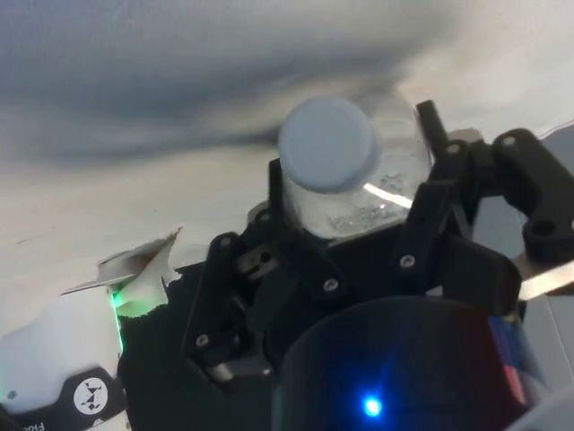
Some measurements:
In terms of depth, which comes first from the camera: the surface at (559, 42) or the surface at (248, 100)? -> surface at (248, 100)
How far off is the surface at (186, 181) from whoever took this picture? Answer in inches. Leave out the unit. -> 12.1
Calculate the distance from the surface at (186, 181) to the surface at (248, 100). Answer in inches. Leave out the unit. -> 4.6
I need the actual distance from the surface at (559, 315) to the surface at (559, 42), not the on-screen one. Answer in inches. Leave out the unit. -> 46.0
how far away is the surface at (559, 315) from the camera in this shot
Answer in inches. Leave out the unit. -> 50.1
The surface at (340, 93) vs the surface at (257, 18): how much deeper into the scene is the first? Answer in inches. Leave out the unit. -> 3.5
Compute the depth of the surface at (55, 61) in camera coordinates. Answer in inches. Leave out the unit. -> 5.2
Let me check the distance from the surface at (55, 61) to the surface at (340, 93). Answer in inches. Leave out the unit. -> 5.0
